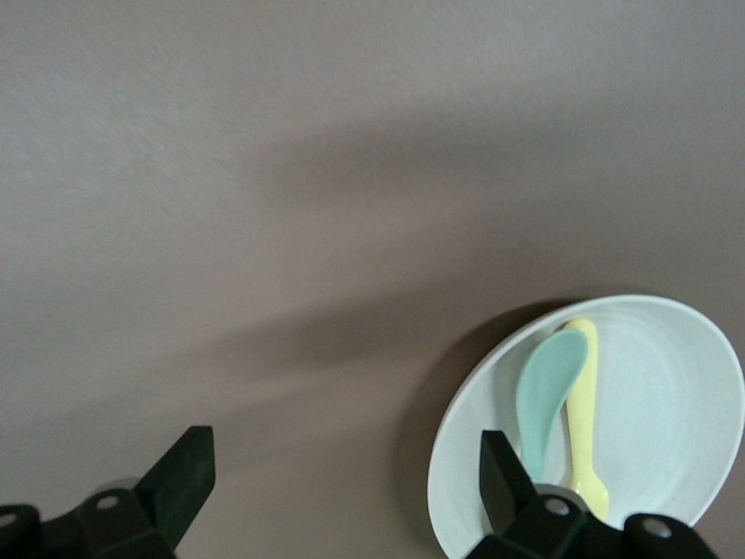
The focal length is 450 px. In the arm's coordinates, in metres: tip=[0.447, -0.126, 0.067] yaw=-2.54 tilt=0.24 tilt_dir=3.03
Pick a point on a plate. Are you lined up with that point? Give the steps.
Plate: pixel (671, 396)
Spot straight below the gripper: (329, 368)
Offset right in the image: about 0.208 m
Offset up in the image: about -0.038 m
Image right, in the arm's axes = (cos(yaw), sin(yaw)) = (cos(-2.54), sin(-2.54)) = (-0.824, -0.566)
Image up, in the arm's axes = (-sin(yaw), cos(yaw)) = (0.566, -0.824)
Move = offset right * image right + offset up * image up = 0.208 * (-0.824, -0.566) + (-0.038) * (0.566, -0.824) = (-0.193, -0.086) m
New position = tip + move = (0.447, -0.126) + (-0.193, -0.086) = (0.254, -0.212) m
Length of the move = sqrt((-0.193)^2 + (-0.086)^2) = 0.211 m
Lined up (within 0.02 m)? 0.211 >= 0.02, so no
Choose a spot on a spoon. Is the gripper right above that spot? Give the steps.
Spoon: pixel (554, 363)
Spot straight below the gripper: (329, 368)
Offset right in the image: about 0.119 m
Offset up in the image: about -0.002 m
Image right, in the arm's axes = (cos(yaw), sin(yaw)) = (cos(-2.54), sin(-2.54)) = (-0.824, -0.566)
Image up, in the arm's axes = (-sin(yaw), cos(yaw)) = (0.566, -0.824)
Move = offset right * image right + offset up * image up = 0.119 * (-0.824, -0.566) + (-0.002) * (0.566, -0.824) = (-0.099, -0.066) m
New position = tip + move = (0.447, -0.126) + (-0.099, -0.066) = (0.348, -0.192) m
Length of the move = sqrt((-0.099)^2 + (-0.066)^2) = 0.119 m
Lined up (within 0.02 m)? 0.119 >= 0.02, so no
